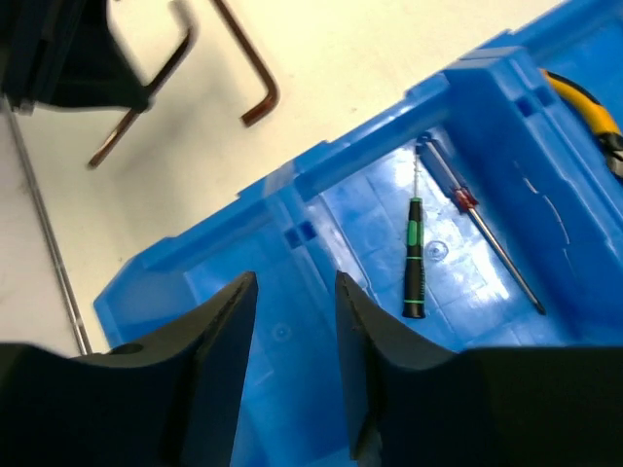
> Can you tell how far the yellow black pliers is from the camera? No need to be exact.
28cm
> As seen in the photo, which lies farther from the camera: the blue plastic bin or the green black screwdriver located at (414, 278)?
the green black screwdriver
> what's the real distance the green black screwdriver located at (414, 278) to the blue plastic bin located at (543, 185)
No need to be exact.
12cm
